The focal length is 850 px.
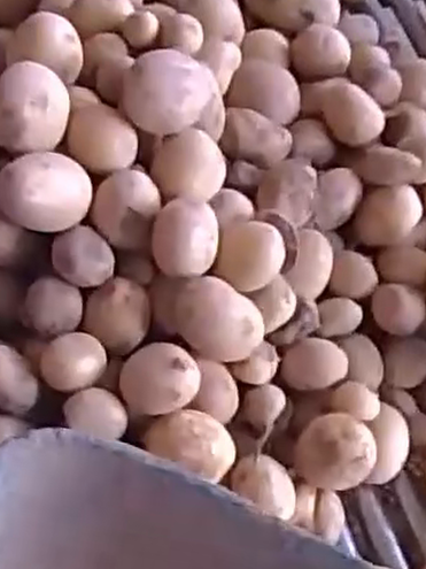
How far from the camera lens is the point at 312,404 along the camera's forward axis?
1.944 feet

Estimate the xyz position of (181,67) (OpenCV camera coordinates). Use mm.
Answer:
(-21, -137, 564)

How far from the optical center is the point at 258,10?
759 millimetres

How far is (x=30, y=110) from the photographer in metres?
0.53

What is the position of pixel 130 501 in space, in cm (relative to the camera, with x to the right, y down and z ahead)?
(-4.6, 12.2, 46.5)

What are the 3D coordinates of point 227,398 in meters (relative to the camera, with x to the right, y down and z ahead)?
(0.010, 0.075, 0.560)

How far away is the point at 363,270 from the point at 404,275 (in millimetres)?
34

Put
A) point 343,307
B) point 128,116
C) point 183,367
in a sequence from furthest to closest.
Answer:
point 343,307
point 128,116
point 183,367

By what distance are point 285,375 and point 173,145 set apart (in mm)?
174

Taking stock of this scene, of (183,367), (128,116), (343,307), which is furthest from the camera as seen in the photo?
(343,307)

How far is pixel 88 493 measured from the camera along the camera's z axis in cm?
46.6

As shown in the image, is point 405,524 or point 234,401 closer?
point 234,401

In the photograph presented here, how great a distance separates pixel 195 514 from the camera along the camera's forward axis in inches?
18.20

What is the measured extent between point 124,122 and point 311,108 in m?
0.18

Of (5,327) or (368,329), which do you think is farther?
(368,329)

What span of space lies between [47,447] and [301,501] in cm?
19.4

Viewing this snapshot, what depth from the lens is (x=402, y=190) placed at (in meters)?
0.63

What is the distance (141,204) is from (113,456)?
0.564 feet

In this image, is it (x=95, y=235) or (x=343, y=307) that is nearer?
(x=95, y=235)

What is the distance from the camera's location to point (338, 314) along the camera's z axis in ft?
2.01

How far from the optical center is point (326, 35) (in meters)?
0.71

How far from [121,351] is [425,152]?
0.884ft

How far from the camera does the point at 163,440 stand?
51.3 cm
